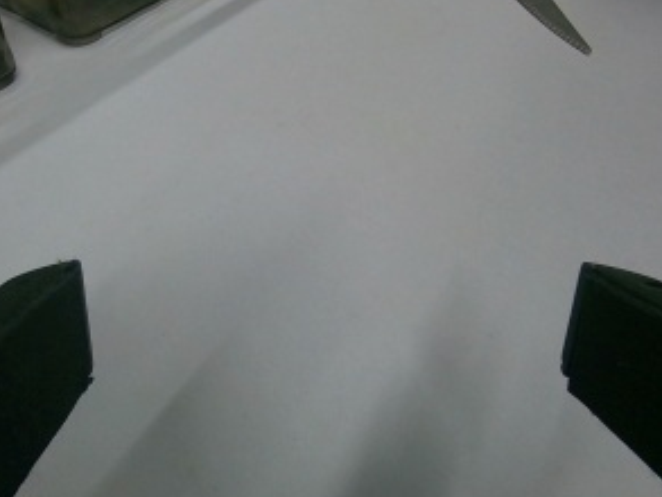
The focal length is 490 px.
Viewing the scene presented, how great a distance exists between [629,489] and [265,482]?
0.09 metres

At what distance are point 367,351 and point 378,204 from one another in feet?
0.18

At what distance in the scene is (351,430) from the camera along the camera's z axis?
0.12 m

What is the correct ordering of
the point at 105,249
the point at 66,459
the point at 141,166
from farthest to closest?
the point at 141,166 > the point at 105,249 > the point at 66,459

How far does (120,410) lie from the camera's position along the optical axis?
0.369 ft

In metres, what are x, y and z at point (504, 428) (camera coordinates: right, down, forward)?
(0.043, 0.045, 0.128)

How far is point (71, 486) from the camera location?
101mm

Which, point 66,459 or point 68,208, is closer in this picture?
point 66,459

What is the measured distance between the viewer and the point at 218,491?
107mm

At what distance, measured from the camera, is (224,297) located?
135mm

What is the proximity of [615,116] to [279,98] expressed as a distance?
0.470 ft

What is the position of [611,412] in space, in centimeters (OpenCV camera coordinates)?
(4.4, 2.6, 8.2)

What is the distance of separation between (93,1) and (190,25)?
0.04 m

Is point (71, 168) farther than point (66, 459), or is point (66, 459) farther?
point (71, 168)

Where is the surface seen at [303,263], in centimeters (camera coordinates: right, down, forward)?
(-0.8, 0.4, 14.7)

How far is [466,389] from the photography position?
0.13m

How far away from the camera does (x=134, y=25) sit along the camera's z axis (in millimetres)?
204

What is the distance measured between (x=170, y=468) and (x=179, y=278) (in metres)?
0.05

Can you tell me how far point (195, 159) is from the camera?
16.4 centimetres

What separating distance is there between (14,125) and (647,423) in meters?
0.19

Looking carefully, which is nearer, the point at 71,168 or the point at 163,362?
the point at 163,362

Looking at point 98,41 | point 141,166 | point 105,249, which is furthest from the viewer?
point 98,41

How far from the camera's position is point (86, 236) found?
13.9cm
